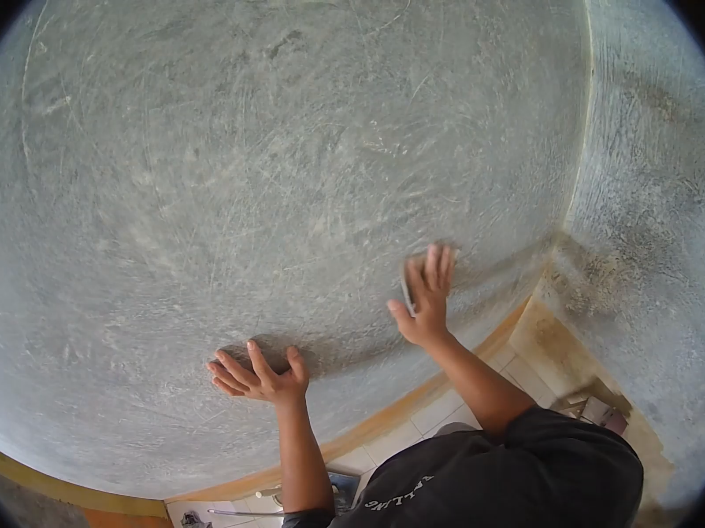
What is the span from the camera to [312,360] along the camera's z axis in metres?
0.422

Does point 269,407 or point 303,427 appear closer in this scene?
point 303,427

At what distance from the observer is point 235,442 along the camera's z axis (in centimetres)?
51.1

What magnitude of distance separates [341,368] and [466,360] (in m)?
0.238

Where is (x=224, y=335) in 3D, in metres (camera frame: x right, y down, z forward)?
(-0.155, 0.086, 0.295)

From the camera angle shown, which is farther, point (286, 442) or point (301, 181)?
point (286, 442)

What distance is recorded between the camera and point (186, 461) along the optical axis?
474 millimetres

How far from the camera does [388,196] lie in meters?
0.297

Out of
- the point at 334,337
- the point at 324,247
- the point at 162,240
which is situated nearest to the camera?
the point at 162,240

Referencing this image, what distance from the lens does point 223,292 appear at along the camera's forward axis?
0.259m

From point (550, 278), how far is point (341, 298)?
0.971m

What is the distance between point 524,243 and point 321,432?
82.3 cm

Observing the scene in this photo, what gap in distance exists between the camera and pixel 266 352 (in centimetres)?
35.5

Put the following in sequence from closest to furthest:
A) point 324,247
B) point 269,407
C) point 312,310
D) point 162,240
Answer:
1. point 162,240
2. point 324,247
3. point 312,310
4. point 269,407

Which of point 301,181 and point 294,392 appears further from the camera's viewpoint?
point 294,392

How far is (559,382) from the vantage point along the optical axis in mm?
1029

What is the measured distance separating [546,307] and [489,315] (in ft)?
1.420

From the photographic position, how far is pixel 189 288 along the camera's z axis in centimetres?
23.4

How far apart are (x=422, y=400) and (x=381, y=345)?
3.033ft

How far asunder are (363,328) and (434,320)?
0.119 meters

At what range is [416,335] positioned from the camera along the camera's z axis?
0.418 m

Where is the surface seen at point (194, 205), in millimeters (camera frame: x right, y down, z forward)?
(-130, -49, 193)

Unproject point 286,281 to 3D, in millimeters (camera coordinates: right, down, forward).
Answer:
(-74, 20, 296)
